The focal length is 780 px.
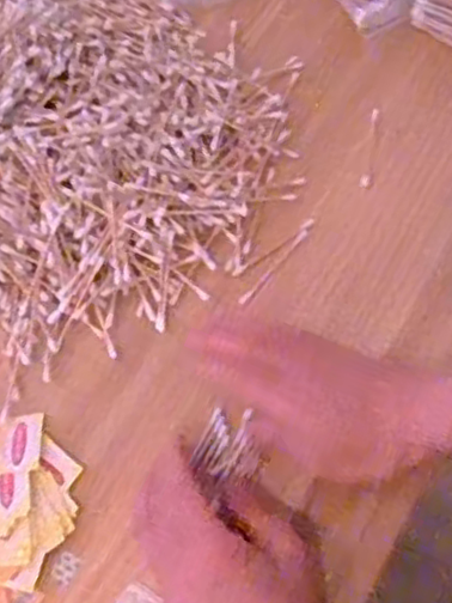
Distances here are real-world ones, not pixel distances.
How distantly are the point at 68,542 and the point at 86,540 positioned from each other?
11 mm

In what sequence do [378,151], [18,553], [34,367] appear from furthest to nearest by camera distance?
1. [378,151]
2. [34,367]
3. [18,553]

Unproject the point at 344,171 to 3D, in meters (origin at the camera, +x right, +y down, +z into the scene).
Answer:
(0.091, -0.100, 0.592)

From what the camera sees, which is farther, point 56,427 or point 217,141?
point 217,141

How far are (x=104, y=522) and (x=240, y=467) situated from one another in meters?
0.091

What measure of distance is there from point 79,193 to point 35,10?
0.165m

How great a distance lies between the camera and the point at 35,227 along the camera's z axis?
0.545 metres

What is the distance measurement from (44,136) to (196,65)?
0.138 meters

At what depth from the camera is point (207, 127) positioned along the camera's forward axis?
23.09 inches

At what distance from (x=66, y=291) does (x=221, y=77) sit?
8.38 inches

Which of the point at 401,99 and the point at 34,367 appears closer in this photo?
the point at 34,367

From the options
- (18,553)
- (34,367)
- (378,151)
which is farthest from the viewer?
(378,151)

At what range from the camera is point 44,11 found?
59.7cm

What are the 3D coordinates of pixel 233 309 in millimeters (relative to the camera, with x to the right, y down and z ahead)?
(6, 5, 546)

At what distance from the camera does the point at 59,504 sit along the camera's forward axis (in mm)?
497

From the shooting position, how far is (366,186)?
1.924 feet

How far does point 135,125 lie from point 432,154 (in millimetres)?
227

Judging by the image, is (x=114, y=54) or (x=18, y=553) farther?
(x=114, y=54)

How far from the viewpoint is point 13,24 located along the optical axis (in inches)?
22.99

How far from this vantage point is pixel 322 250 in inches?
22.13

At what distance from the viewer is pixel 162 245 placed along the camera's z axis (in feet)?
1.810

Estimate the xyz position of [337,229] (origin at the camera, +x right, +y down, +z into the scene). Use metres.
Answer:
(0.082, -0.054, 0.571)

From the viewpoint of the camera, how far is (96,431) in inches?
20.57
